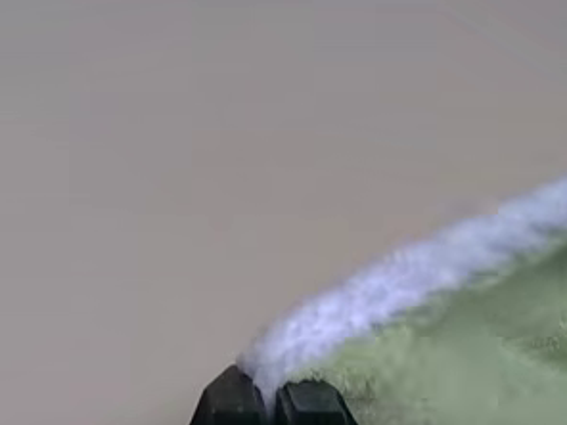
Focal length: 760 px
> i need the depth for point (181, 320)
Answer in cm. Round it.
31
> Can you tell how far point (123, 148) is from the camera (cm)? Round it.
38
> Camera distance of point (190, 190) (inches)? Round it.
14
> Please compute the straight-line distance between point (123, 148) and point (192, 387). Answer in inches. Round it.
6
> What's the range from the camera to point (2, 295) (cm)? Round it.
30
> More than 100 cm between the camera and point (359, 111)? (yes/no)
no
